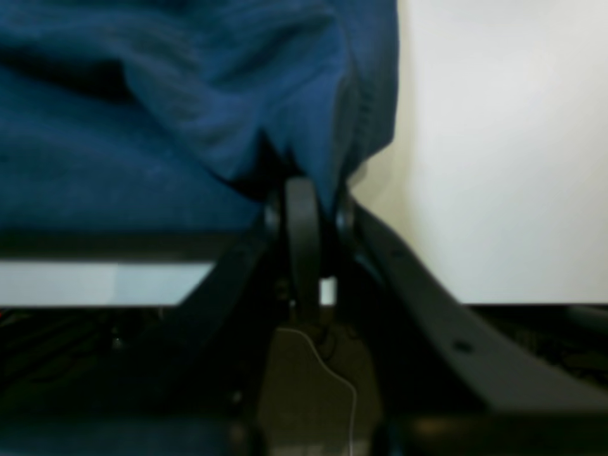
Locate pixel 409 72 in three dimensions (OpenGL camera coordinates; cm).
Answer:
(4.4, 6.4, -14.1)

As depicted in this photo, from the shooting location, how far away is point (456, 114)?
0.472 feet

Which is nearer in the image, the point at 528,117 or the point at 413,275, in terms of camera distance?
the point at 413,275

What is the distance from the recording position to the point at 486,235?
0.148 m

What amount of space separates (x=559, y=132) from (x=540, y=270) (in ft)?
0.210

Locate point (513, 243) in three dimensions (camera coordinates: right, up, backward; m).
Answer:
(0.094, -0.007, -0.150)

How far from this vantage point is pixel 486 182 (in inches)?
5.79

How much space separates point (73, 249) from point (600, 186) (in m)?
0.226

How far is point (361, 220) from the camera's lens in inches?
3.80

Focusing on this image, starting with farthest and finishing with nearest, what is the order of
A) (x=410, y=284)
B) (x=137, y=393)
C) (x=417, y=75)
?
(x=417, y=75), (x=410, y=284), (x=137, y=393)

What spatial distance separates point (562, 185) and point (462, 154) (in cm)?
5.3

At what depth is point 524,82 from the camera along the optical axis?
0.485 ft

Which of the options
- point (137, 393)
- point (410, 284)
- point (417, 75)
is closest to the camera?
point (137, 393)

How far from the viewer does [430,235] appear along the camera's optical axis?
144 millimetres

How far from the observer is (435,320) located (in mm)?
61

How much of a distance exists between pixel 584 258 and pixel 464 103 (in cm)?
9.4

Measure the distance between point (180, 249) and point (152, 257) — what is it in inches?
0.42

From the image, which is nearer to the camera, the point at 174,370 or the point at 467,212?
the point at 174,370

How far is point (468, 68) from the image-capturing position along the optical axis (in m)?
0.144

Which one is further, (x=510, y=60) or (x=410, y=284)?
(x=510, y=60)

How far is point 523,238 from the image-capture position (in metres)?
0.151

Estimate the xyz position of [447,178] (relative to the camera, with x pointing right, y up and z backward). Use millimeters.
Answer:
(61, 21, -144)

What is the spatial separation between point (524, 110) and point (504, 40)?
3.1 cm
